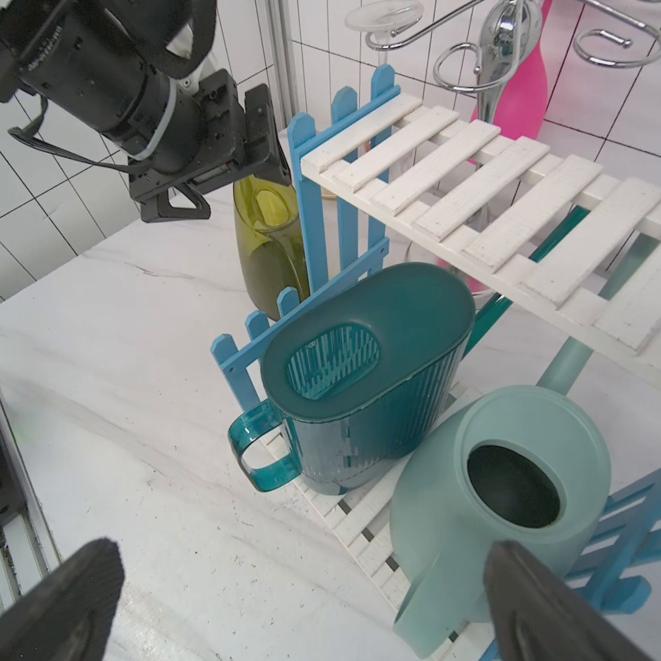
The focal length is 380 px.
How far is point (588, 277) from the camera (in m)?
0.196
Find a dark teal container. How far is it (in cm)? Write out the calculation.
Position in the image: (362, 428)
Endpoints: (233, 451), (473, 322)
Span in pixels = sqrt((473 - 233)**2 + (451 - 322)**2) = 272 px
Real span ~ 18.8 cm
Depth = focal length * real span / span in pixels = 380 * 18.8 / 272 = 26.3 cm
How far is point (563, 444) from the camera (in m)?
0.221
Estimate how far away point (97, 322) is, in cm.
58.9
